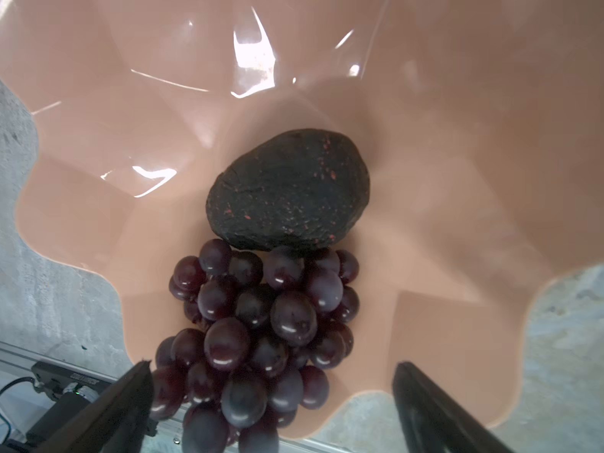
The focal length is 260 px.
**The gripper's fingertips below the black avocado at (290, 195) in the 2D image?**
yes

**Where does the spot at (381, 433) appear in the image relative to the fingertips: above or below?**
below

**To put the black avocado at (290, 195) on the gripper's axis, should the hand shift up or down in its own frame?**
up

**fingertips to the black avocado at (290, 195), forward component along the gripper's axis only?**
4.1 cm

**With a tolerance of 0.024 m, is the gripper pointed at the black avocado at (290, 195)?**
no

